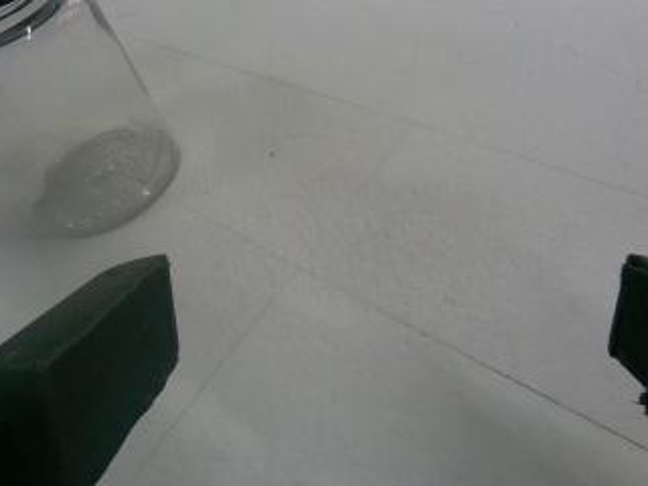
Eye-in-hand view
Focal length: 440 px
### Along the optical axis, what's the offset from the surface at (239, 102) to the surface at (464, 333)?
about -9.5 cm

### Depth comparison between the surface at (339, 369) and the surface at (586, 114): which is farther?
the surface at (586, 114)

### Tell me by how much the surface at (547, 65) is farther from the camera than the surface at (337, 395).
about 7.5 cm

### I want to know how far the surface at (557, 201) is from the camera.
about 16.9 cm

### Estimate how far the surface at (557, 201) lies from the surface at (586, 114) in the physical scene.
about 5.6 cm

